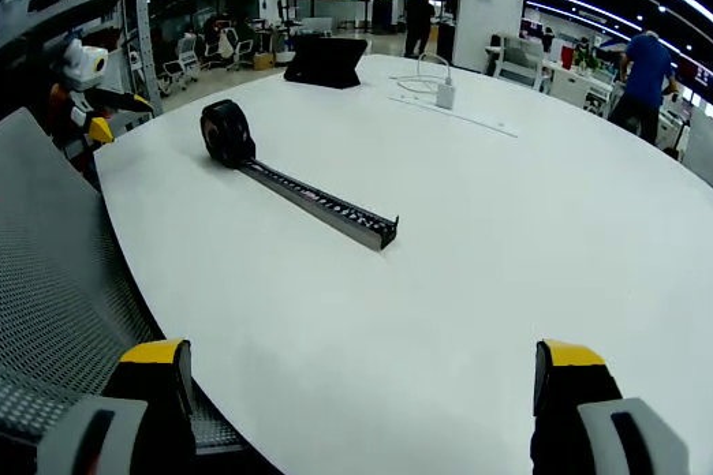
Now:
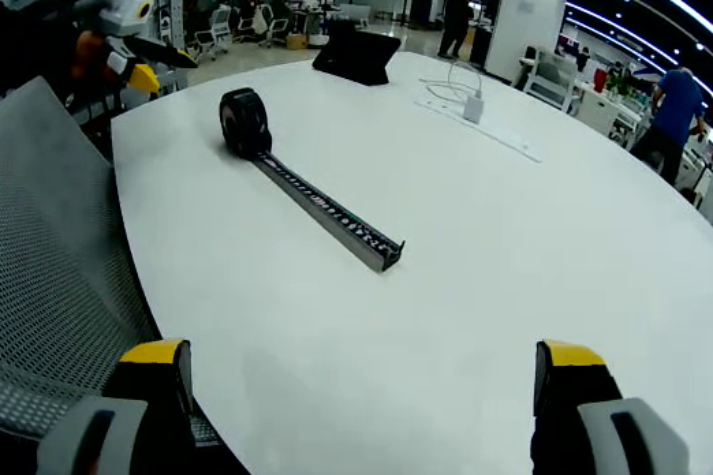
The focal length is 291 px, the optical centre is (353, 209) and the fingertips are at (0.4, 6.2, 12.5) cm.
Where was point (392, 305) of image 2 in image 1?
[391, 283]
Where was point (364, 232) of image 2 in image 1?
[357, 216]
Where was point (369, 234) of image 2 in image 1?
[363, 216]
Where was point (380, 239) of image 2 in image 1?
[374, 219]
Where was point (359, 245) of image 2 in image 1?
[354, 228]
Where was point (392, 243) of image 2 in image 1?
[387, 221]
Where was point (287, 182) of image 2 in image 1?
[276, 182]
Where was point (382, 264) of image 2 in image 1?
[380, 242]
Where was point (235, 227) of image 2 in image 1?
[229, 229]
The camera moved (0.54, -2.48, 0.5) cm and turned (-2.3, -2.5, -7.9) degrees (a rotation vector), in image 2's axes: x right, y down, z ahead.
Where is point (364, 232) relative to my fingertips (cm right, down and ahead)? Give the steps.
In image 1: (357, 216)
Lens distortion: small
With the camera's turn undone = (357, 216) rotated by (2.3, 2.5, 7.9) degrees = (369, 206)
Parallax in y = 206 - 232 = -26 px
Pixels from centre = 206 - 209 = -3 px
Depth = (focal length · move down - pixels from centre · move ahead) / parallax = (291 · (-2.48) - (-3) · 0.5) / (-26) = (-721.68 - (-1.5)) / (-26) = -720.18 / (-26) = 27.7 cm
Right of the camera = (x - centre x) · depth / focal length = (364 - 353) · 27.7 / 291 = 1.0 cm
Down from the camera = (y - centre y) · depth / focal length = (232 - 209) · 27.7 / 291 = 2.2 cm
Offset = (right, down, depth) - fingertips = (1.0, 2.2, 27.7) - (0.4, 6.2, 12.5) = (0.6, -4.0, 15.2) cm
Would closing now pinch that exact spot? no
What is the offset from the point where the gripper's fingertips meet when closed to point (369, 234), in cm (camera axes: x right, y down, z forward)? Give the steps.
In image 1: (363, 216)
Lens distortion: small
With the camera's turn undone = (363, 216) rotated by (2.3, 2.5, 7.9) degrees = (375, 207)
Parallax in y = 207 - 234 = -27 px
Pixels from centre = 207 - 209 = -2 px
Depth = (focal length · move down - pixels from centre · move ahead) / parallax = (291 · (-2.48) - (-2) · 0.5) / (-27) = (-721.68 - (-1)) / (-27) = -720.68 / (-27) = 26.7 cm
Right of the camera = (x - centre x) · depth / focal length = (369 - 353) · 26.7 / 291 = 1.5 cm
Down from the camera = (y - centre y) · depth / focal length = (234 - 209) · 26.7 / 291 = 2.3 cm
Offset = (right, down, depth) - fingertips = (1.5, 2.3, 26.7) - (0.4, 6.2, 12.5) = (1.1, -3.9, 14.2) cm
Would closing now pinch that exact spot? no
